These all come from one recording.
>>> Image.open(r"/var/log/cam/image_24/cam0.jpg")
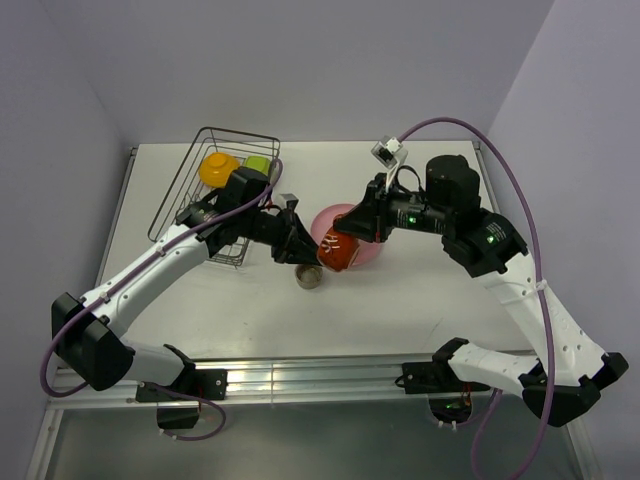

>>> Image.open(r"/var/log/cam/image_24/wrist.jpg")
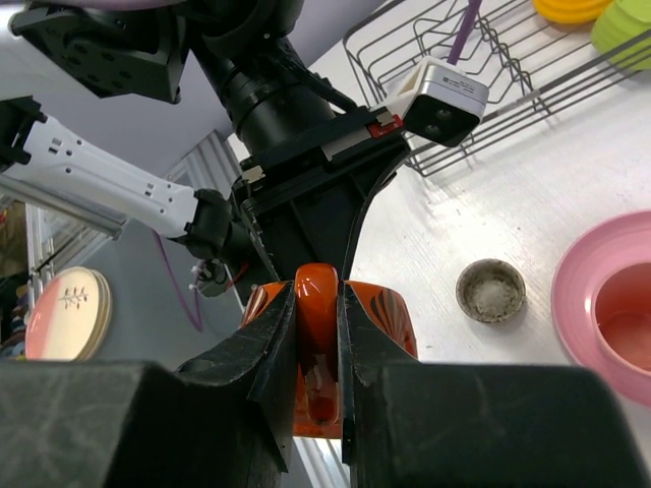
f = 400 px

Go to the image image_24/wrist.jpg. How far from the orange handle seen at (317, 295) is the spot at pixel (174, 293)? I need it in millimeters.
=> roughly 642 millimeters
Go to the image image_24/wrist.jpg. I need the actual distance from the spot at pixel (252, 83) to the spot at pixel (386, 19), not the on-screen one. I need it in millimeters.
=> roughly 590 millimeters
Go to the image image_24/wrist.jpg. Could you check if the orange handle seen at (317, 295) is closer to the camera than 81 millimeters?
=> no
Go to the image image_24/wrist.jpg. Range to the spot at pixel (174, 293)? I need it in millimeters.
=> roughly 702 millimeters
